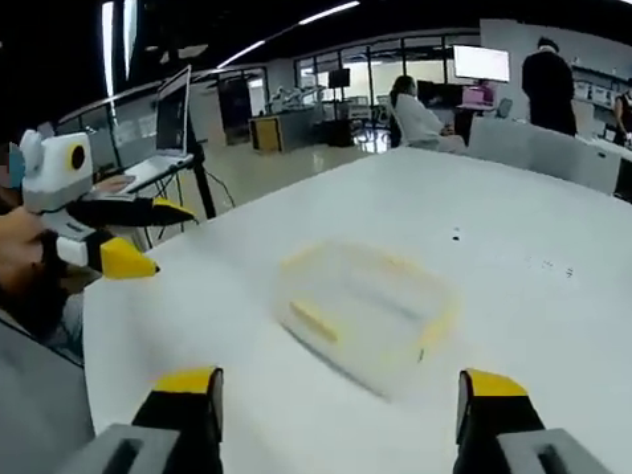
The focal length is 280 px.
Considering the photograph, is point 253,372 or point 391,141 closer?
point 253,372

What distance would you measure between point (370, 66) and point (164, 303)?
5.905m

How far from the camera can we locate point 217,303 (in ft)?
1.226

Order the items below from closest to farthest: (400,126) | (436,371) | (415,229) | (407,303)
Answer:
1. (436,371)
2. (407,303)
3. (415,229)
4. (400,126)

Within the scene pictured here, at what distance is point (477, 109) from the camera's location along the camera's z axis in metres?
2.336

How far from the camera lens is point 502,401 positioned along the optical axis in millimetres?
65

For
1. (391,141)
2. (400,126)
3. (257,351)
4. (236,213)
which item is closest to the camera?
(257,351)

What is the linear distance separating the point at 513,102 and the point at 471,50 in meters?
2.021

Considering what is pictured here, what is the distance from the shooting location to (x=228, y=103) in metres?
5.313

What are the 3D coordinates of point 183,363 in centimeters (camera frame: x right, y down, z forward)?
(-16.0, 14.9, 28.2)

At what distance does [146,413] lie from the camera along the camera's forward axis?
0.212ft

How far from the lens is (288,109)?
496.1 centimetres

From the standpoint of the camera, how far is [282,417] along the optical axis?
21.7 cm

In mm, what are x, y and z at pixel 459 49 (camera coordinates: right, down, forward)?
(1378, -1888, 2049)

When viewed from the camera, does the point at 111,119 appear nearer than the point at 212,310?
No

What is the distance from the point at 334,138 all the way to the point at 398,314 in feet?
16.188

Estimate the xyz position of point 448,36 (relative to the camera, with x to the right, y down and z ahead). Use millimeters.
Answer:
(2428, -3868, 3863)

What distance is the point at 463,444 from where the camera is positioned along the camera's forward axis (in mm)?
63

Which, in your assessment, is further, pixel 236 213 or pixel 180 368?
pixel 236 213

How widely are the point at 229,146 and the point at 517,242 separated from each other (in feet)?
20.130

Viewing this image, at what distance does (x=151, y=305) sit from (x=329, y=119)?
530.8 cm

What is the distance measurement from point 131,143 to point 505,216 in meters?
6.227

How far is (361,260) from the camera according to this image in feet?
1.391
